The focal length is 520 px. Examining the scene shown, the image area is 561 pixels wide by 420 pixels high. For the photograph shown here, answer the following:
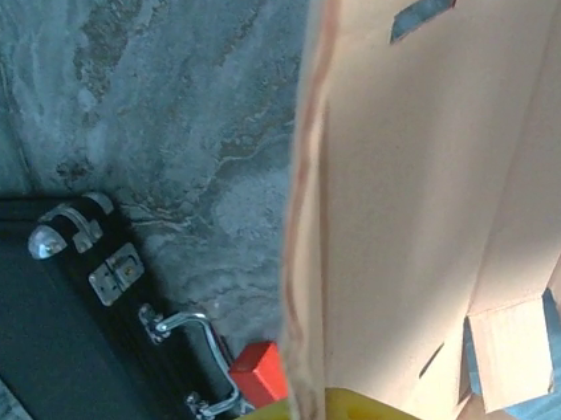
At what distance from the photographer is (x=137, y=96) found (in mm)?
305

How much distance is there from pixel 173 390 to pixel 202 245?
0.131 meters

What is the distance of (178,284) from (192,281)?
0.016 m

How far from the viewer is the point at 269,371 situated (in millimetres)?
363

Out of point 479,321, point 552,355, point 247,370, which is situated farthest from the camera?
point 247,370

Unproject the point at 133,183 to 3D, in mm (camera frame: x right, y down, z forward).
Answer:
(-97, -17, 350)

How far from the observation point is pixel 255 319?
372 millimetres

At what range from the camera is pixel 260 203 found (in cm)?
30.6

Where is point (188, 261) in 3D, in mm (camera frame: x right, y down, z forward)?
(-64, 37, 370)

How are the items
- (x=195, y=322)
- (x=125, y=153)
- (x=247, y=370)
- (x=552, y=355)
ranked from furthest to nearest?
(x=195, y=322), (x=247, y=370), (x=125, y=153), (x=552, y=355)

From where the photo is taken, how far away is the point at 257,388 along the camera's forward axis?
364mm

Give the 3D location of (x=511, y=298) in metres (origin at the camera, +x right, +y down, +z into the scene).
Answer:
(0.096, 0.037, 0.209)

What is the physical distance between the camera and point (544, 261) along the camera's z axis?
0.205 m

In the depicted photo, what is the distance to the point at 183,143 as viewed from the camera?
0.308 metres

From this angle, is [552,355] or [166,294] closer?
[552,355]

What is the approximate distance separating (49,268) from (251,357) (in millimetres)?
147

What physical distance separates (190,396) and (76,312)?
12.7 centimetres

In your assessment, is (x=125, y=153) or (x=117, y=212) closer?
(x=125, y=153)

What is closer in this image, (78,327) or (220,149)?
(220,149)

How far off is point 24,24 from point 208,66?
0.129 metres

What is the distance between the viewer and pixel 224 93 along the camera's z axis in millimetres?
274

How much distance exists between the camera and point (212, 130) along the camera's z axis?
0.292 m

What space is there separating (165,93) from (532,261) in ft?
0.682
